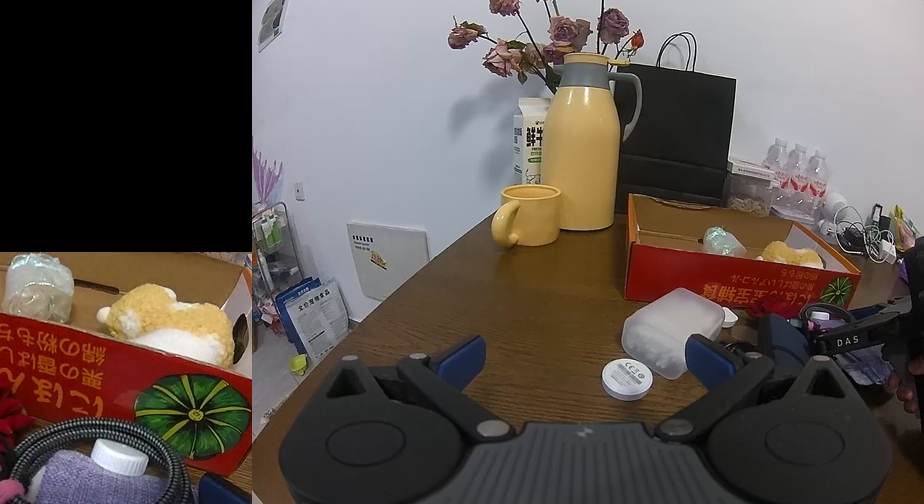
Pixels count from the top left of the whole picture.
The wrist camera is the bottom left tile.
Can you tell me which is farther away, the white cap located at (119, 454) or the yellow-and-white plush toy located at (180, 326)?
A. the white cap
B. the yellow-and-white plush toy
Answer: B
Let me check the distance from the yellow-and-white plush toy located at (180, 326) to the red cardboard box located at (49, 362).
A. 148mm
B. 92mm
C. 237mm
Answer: B
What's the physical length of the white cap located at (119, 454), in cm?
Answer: 2.8cm
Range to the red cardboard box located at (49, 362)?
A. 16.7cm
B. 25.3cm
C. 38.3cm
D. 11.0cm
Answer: A
